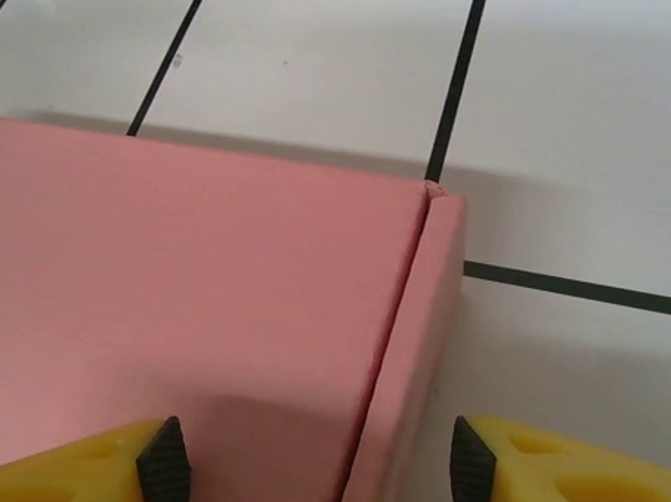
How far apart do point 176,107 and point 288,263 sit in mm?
104

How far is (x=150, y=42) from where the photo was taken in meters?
0.204

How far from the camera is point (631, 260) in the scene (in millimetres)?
133

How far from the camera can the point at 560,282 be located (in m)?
0.135

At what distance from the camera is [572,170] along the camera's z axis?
145 millimetres

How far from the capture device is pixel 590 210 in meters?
0.140

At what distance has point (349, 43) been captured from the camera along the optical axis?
0.591 feet

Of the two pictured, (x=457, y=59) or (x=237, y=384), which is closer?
(x=237, y=384)

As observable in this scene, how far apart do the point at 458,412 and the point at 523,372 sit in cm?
1.6

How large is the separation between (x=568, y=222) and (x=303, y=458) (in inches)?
3.40

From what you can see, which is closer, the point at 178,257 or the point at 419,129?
the point at 178,257

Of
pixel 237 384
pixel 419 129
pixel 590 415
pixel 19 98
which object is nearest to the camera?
pixel 237 384

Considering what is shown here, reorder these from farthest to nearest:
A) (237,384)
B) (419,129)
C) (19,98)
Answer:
(19,98) > (419,129) > (237,384)

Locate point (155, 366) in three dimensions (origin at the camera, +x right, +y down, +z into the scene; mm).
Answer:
(-33, 21, 105)

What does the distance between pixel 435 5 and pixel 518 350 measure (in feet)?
0.355

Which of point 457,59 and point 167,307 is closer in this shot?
point 167,307

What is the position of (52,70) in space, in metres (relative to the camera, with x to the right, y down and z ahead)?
(-0.106, -0.068, 0.211)

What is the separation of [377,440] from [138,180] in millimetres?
76

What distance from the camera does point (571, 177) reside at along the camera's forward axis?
0.475ft

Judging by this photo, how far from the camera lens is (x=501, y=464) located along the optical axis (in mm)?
75

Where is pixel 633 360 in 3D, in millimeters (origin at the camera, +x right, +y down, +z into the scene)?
(62, 23, 125)

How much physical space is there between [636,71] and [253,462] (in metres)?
0.134

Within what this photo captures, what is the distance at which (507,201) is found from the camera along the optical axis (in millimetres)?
146
